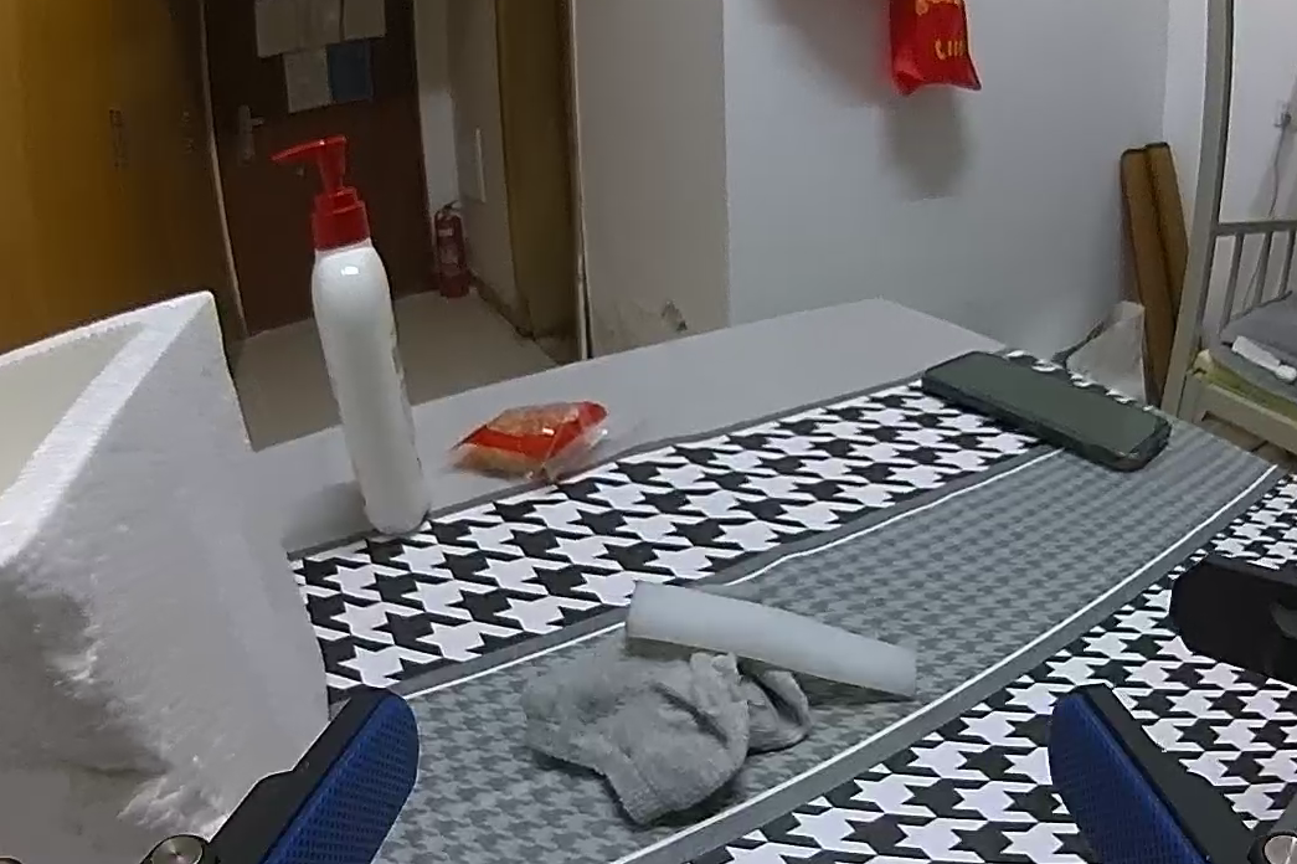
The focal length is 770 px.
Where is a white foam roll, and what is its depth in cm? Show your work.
Location: (673, 615)
Opposite edges: (630, 606), (915, 670)
Span in the image = sqrt((915 - 630)^2 + (670 - 606)^2) = 292 px
Physical span ≈ 10.7 cm
Depth = focal length * physical span / span in the image = 770 * 10.7 / 292 = 28.2 cm
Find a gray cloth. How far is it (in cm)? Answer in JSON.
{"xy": [659, 721], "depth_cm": 24.4}
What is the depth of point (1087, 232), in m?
1.98
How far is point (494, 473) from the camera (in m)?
0.42
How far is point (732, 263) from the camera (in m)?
1.45
